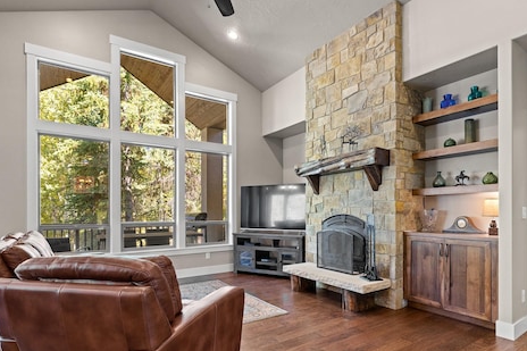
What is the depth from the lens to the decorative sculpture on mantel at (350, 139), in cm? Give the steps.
Edges: (350, 125), (350, 151)
True size across the line of sight ≈ 34.8 cm
Size in the image = 151 − 125 = 26 px
Focal length ≈ 340 px
Depth = focal length × true size / size in the image = 340 × 34.8 / 26 = 455.1 cm
